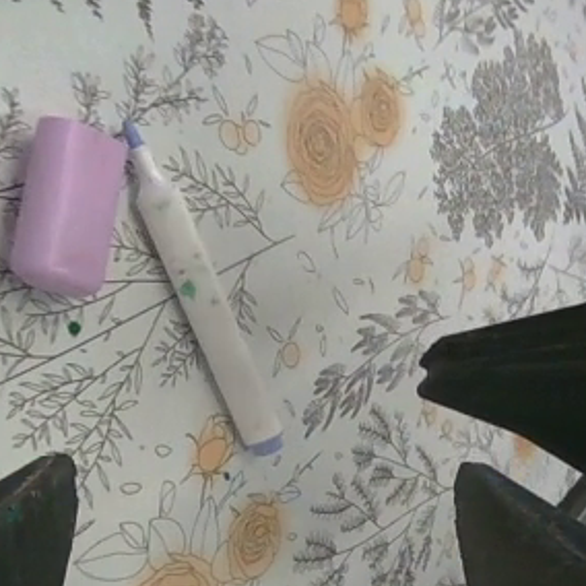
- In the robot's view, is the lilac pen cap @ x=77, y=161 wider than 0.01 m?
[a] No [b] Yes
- b
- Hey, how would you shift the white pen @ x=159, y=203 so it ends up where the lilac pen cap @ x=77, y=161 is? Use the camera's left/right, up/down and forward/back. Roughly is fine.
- 0.01 m to the left, 0.00 m up, 0.04 m back
